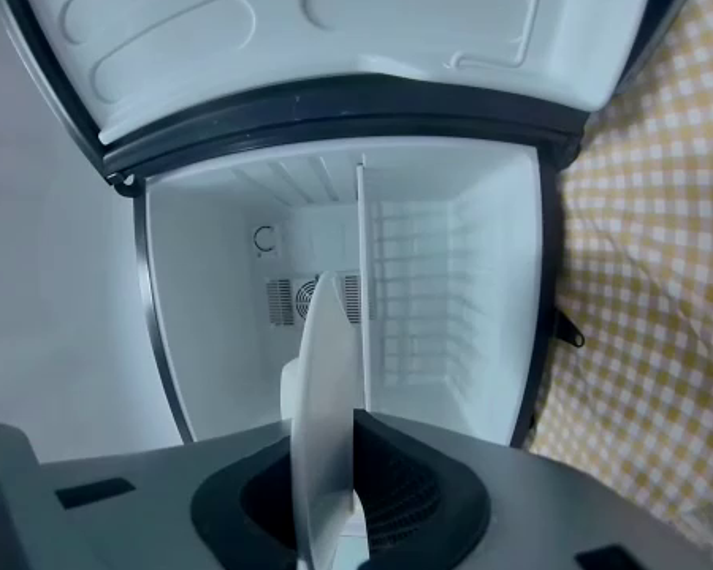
more distant of point (400, 95) / point (506, 273)	point (506, 273)
range point (542, 258) to point (400, 95)	0.198m
closest between point (317, 214) and point (542, 258)	point (542, 258)
distant one of point (129, 376), point (450, 349)	point (129, 376)
